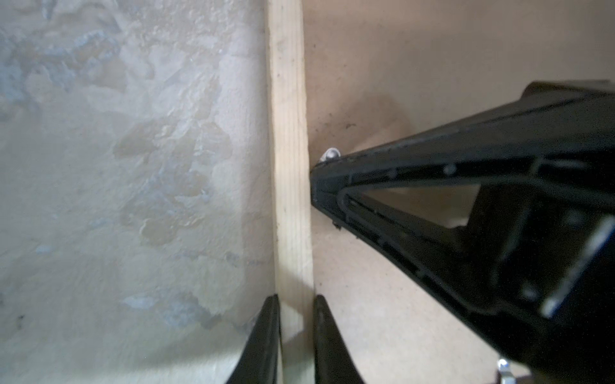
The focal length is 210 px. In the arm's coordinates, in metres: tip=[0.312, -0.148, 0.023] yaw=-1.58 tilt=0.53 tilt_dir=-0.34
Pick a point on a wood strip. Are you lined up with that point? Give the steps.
Wood strip: pixel (302, 362)
Going straight down, the gripper lands at: (289, 296)
Offset right in the image ≈ -0.004 m
Offset up in the image ≈ 0.002 m
Image right, in the arm's axes = (cos(yaw), sin(yaw)) = (cos(-1.58), sin(-1.58)) = (-0.009, -1.000)
Image up, in the arm's axes = (-sin(yaw), cos(yaw)) = (1.000, -0.009)
Move = offset right × image right + offset up × image up = -0.004 × (-0.009, -1.000) + 0.002 × (1.000, -0.009) = (0.002, 0.004) m
Goal = tip + move = (0.312, -0.148) + (0.002, 0.004) = (0.314, -0.144) m
Distance to move = √(0.002² + 0.004²) = 0.004 m
Lined up (within 0.02 m)? 0.004 < 0.02, so yes
